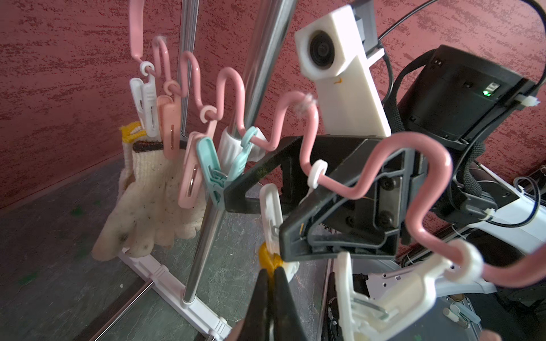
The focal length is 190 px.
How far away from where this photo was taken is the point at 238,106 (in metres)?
0.129

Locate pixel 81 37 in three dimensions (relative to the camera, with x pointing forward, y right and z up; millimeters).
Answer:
(386, -382, 248)

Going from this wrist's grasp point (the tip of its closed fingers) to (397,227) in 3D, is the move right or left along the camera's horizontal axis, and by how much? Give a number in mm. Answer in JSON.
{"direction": "right", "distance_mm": 70}

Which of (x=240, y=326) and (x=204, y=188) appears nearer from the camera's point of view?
(x=240, y=326)

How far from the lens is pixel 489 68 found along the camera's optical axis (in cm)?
13.2

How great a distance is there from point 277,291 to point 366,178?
5.8 cm

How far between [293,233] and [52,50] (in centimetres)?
55.2

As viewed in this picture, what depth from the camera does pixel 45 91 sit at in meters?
0.375

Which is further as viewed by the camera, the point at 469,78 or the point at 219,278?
the point at 219,278

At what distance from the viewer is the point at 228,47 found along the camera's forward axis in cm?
60.2

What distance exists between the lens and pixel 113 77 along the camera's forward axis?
0.479 m

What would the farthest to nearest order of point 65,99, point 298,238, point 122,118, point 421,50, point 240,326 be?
point 122,118, point 421,50, point 65,99, point 240,326, point 298,238

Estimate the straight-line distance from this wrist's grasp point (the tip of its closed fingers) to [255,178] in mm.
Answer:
61

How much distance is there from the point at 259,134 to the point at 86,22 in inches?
19.49

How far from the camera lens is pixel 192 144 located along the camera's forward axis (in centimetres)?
15.2

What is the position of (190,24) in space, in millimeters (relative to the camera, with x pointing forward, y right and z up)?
(594, -250, 419)

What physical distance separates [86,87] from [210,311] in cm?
53.6

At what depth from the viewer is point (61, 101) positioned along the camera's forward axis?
0.408 metres

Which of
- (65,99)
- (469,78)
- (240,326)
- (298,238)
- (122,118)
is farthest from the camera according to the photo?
(122,118)

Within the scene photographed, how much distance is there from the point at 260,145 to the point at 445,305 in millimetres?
938

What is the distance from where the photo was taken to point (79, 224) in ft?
1.413

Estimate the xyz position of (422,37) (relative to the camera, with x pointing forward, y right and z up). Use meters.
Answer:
(0.435, 0.345, 0.279)

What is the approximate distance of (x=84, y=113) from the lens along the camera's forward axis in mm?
461

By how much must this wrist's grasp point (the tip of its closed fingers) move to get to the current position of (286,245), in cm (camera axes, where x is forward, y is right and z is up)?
(-1.7, 0.6, 2.1)

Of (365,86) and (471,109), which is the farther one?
(471,109)

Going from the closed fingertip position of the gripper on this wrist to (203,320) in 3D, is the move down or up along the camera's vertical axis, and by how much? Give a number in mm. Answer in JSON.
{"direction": "down", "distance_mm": 218}

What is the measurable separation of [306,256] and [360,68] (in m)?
0.108
